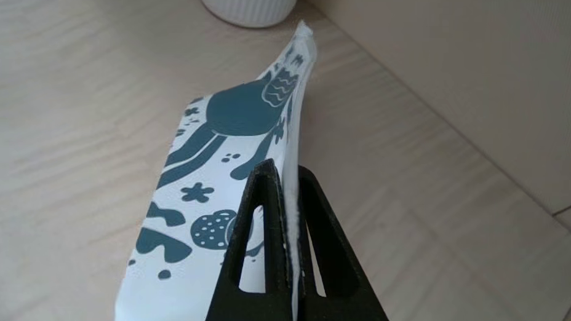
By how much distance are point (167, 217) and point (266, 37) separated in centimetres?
21.5

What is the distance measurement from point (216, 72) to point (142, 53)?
6.0 cm

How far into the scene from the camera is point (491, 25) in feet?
0.945

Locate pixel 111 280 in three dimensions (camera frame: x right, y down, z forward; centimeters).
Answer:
(-9.4, 6.5, 20.0)

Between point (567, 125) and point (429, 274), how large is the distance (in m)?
0.132

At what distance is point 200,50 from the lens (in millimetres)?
332

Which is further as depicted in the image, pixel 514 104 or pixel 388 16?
pixel 388 16

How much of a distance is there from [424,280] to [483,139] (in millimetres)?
134

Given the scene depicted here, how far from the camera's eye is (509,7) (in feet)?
0.905

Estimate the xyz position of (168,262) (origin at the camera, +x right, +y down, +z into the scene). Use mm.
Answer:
(-60, 52, 193)

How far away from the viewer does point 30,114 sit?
0.251 m

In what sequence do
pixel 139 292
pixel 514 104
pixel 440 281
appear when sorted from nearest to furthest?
pixel 139 292 → pixel 440 281 → pixel 514 104

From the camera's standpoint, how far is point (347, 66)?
1.208 ft

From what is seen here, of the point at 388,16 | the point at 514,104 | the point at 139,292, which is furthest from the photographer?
the point at 388,16

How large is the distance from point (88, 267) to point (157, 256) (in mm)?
41

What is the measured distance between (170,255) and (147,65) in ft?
0.563

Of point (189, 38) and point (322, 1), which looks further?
point (322, 1)

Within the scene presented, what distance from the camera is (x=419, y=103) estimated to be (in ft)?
1.168

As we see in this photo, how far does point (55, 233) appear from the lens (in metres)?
0.209

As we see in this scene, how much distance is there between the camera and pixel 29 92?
260mm

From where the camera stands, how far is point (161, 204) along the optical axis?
0.223 m

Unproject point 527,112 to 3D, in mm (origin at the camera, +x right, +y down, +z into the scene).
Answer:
(164, -32, 290)

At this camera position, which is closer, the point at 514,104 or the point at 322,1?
the point at 514,104
